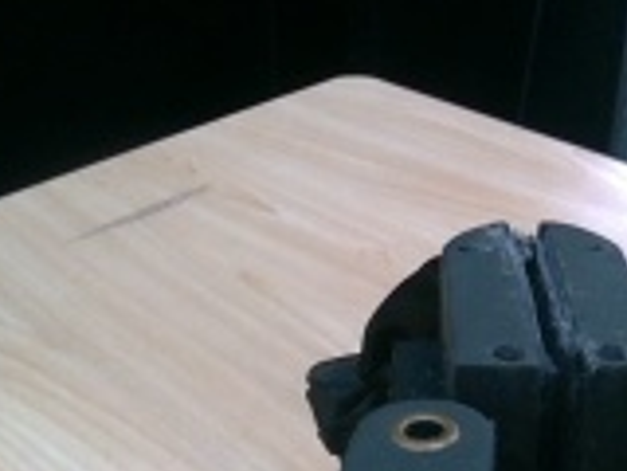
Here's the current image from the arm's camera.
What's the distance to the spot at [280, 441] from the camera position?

Approx. 33.1 cm.

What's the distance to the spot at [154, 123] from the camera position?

Approx. 136.5 cm.

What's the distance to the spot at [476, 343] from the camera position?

Approx. 8.0 cm.

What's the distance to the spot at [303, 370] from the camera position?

Approx. 36.5 cm.

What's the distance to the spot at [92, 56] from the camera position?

Approx. 124.9 cm.

